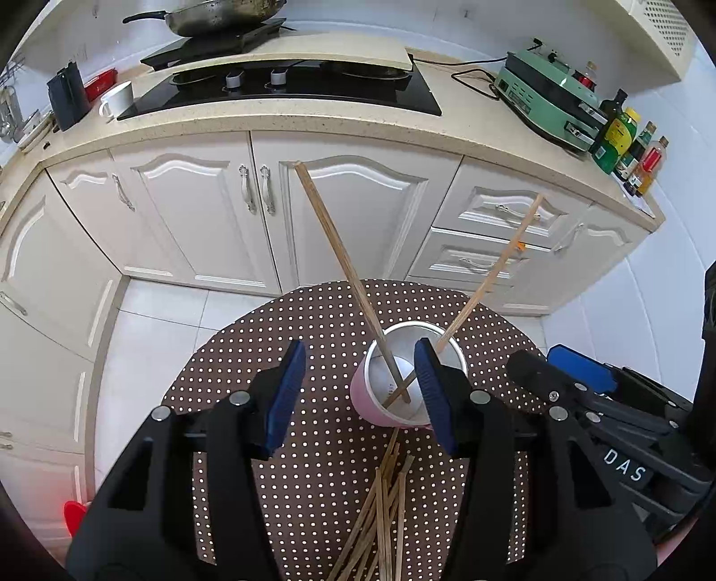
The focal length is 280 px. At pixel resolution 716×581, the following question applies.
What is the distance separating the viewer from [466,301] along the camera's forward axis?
355 millimetres

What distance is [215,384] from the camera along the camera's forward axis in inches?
10.18

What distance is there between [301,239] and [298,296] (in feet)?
1.34

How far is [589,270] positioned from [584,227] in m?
0.30

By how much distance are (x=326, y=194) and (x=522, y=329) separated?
1.11 metres

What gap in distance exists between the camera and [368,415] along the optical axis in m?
0.23

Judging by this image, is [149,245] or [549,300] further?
[549,300]

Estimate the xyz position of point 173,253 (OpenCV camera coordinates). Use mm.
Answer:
(-635, -80, 787)

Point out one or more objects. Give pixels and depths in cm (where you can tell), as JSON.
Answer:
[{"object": "pink cup", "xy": [381, 409], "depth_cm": 17.5}, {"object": "green appliance", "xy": [550, 93], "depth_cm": 43.2}, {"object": "pan", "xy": [215, 17]}, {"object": "black stove", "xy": [286, 90], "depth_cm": 44.0}, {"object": "round polka-dot table", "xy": [313, 322], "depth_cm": 31.5}]

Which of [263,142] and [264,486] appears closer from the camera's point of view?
[264,486]

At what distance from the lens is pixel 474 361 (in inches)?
12.24

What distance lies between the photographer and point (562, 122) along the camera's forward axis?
459 millimetres

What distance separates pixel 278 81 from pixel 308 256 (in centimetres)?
48.3

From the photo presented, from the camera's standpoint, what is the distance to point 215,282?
3.096 ft

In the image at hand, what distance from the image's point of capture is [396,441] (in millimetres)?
253

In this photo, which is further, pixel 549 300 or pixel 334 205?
pixel 549 300

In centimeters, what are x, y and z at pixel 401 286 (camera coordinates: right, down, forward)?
(5.4, 1.3, 35.6)

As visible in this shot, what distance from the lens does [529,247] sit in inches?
27.10
